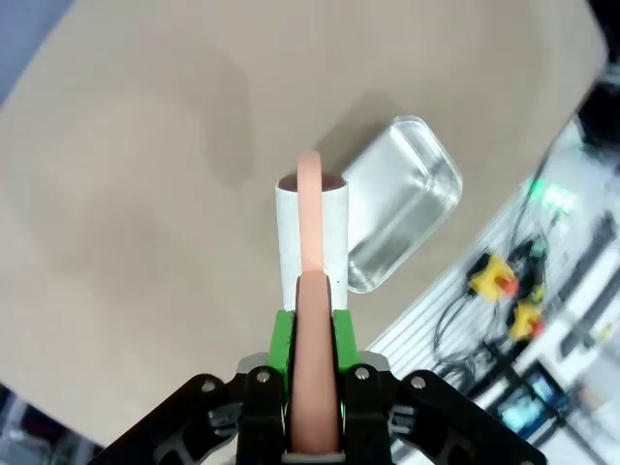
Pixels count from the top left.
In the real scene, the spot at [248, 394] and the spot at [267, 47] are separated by 34 cm, point to point.
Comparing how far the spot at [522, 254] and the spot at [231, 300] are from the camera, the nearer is the spot at [231, 300].
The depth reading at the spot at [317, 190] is 17 cm.
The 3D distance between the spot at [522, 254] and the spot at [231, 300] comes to 65 cm.
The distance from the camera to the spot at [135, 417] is 46 cm.
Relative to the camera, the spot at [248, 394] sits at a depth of 10 cm.
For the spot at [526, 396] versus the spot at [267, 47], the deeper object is the spot at [526, 396].
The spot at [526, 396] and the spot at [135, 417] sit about 100 cm from each other.
